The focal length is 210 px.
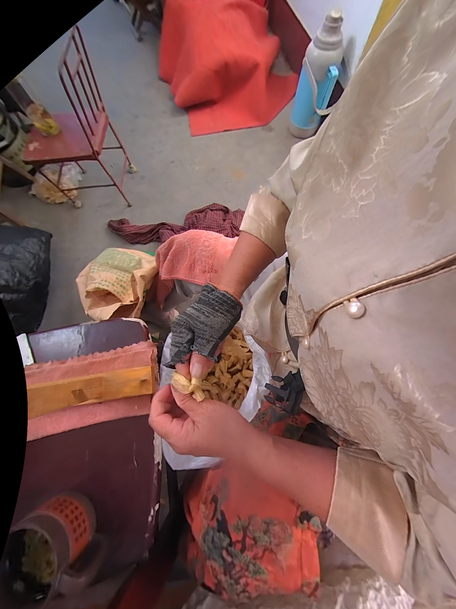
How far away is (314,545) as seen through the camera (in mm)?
281

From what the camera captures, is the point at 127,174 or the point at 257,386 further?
the point at 127,174

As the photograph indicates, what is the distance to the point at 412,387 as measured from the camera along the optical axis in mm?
120

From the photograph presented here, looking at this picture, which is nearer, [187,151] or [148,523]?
[148,523]

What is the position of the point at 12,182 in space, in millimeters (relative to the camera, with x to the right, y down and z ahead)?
(-1107, -626, 1062)

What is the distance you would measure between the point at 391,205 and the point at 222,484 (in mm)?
421

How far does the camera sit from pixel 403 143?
14.6 centimetres

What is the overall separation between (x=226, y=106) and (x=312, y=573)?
1.675 m

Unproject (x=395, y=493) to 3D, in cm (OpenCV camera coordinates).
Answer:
(16.6, 18.8, 20.5)

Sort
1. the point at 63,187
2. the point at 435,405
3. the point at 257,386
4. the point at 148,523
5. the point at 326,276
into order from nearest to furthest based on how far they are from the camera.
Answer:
1. the point at 435,405
2. the point at 326,276
3. the point at 148,523
4. the point at 257,386
5. the point at 63,187

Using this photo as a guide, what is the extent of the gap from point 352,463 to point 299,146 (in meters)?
0.396

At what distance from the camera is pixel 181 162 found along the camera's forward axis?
1.058 meters

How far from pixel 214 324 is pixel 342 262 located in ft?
0.470

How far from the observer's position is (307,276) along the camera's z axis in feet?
0.592

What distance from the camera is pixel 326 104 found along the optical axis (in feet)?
2.872

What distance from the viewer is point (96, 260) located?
69.3cm

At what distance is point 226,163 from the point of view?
1049 mm

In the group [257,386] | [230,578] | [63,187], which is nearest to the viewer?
[230,578]

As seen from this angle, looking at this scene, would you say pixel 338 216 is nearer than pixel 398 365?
No

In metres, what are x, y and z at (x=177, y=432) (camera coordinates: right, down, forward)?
(-0.055, 0.140, 0.225)

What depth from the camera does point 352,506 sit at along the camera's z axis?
0.662ft

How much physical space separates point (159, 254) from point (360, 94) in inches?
18.37

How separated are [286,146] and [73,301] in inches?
51.71
